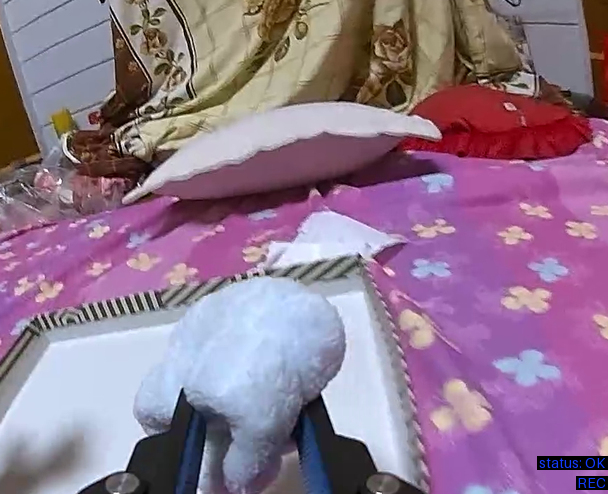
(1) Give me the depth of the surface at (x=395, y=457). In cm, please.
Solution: 20.9cm
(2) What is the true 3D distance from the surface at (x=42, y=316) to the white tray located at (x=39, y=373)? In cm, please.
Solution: 6.2cm
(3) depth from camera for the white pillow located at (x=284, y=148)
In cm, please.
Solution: 54.0cm
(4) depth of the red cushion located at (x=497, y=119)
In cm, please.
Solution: 61.5cm
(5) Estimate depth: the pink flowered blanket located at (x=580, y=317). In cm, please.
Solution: 28.0cm
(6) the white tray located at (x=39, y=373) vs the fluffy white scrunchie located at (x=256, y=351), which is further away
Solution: the white tray
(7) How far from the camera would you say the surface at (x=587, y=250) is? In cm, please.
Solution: 35.7cm
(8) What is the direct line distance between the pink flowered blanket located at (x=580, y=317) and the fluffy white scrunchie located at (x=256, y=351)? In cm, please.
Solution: 28.3cm
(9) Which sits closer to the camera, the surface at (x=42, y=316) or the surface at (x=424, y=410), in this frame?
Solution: the surface at (x=424, y=410)
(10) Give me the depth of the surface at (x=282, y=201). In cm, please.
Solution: 61.5cm
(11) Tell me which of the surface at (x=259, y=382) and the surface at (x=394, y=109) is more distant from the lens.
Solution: the surface at (x=394, y=109)
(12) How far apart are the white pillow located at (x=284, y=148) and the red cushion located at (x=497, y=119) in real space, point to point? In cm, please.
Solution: 34.8cm
